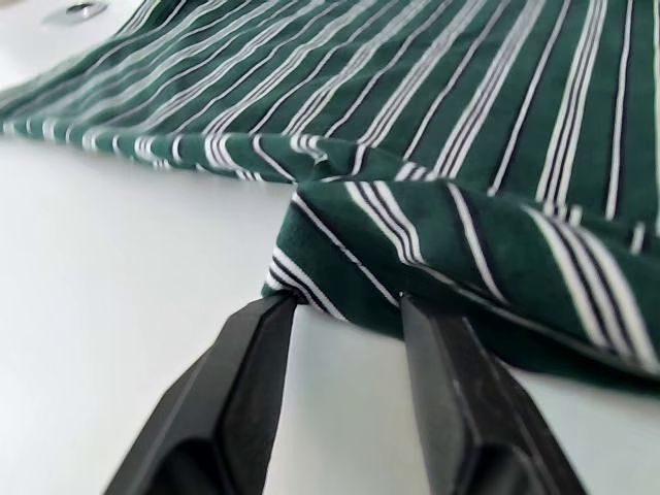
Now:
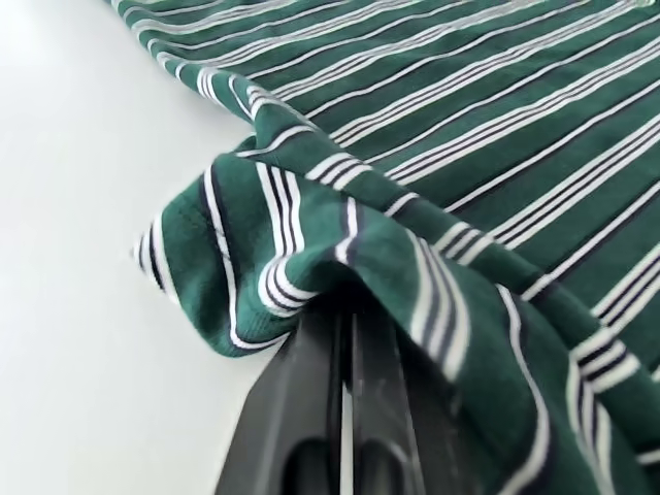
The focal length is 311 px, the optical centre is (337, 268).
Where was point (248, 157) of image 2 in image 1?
moved
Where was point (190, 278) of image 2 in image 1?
moved
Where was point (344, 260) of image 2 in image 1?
moved
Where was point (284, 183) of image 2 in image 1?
moved
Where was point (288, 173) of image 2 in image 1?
moved
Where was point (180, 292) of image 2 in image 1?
moved
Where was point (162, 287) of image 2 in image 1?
moved
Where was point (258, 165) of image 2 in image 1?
moved
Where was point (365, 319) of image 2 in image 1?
moved
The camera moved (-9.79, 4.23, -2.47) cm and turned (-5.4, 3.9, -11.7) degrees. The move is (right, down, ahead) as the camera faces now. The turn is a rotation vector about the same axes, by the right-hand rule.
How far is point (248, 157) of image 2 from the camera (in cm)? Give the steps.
Match in image 1: it moved, so can't triangulate
Estimated depth ≈ 9.3 cm
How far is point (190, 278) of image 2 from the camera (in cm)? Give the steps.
Match in image 1: it moved, so can't triangulate
Estimated depth ≈ 8.9 cm
